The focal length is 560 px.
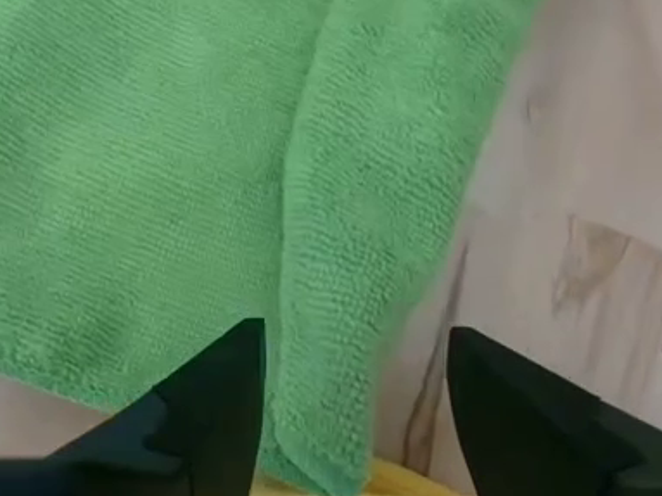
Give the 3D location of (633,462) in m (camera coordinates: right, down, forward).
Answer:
(0.032, 0.023, 0.060)

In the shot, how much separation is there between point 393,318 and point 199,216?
60mm

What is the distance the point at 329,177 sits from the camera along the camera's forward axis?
0.148 meters

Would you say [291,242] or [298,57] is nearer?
[291,242]

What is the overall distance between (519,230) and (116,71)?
0.129 meters

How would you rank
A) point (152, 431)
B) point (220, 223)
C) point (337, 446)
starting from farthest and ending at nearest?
point (220, 223) > point (337, 446) > point (152, 431)

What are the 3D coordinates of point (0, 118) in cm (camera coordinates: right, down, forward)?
(-8.8, -3.4, 14.4)

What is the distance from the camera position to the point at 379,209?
14.7 cm

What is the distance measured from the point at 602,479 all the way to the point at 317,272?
8.9 cm

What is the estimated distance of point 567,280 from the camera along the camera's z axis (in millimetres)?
177

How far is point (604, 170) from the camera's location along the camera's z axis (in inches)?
7.24

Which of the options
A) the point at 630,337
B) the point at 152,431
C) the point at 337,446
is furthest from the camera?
the point at 630,337

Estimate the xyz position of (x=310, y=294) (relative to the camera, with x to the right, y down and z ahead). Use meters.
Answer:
(-0.005, 0.012, 0.140)

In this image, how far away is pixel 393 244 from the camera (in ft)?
0.478

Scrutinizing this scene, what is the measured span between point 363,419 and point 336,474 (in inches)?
0.57

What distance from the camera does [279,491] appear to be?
0.141 m

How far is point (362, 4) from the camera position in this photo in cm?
16.3

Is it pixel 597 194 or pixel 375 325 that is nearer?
pixel 375 325

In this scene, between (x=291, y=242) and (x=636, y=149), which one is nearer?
(x=291, y=242)

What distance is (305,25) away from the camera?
0.555ft

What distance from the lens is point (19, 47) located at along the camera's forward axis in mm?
147

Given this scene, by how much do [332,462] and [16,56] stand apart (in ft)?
0.442

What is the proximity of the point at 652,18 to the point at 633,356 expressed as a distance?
0.378 ft
